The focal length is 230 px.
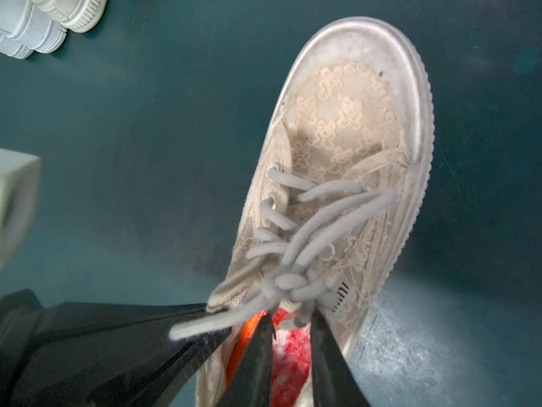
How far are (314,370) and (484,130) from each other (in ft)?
0.512

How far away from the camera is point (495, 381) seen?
0.126 m

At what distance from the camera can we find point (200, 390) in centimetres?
13.5

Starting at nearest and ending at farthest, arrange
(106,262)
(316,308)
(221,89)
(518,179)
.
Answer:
(316,308) → (518,179) → (221,89) → (106,262)

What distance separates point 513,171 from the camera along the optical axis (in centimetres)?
12.3

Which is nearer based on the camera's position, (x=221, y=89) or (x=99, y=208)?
(x=221, y=89)

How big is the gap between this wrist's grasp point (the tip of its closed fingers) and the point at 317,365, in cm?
1.6

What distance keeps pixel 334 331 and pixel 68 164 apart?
38.4cm

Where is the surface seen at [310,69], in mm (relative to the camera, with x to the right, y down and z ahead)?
(25, -77, 139)

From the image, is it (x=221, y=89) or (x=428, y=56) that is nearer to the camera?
(x=428, y=56)

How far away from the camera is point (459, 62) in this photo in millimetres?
135

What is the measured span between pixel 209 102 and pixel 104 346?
0.621 feet

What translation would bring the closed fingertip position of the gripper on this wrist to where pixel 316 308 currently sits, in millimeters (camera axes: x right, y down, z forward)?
(9, -9, 1)

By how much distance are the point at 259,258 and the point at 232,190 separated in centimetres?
9.4

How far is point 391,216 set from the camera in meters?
0.106

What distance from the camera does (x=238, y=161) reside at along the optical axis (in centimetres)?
20.4

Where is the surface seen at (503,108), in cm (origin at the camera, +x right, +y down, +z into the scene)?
(13.7, -5.2, 12.6)

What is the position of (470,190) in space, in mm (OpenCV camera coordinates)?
(122, -7, 132)

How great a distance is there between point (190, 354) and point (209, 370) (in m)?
0.020

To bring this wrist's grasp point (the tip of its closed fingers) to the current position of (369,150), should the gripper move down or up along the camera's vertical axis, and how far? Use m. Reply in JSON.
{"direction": "up", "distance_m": 0.078}

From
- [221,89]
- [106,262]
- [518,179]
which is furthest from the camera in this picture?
[106,262]

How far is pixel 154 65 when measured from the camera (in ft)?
0.830

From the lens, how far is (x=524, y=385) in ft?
0.394

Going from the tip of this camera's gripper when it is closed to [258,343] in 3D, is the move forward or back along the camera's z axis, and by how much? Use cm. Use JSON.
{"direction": "back", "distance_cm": 1.8}

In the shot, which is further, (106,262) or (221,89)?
(106,262)

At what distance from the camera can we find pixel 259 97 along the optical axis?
19.6cm

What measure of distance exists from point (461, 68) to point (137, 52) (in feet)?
1.026
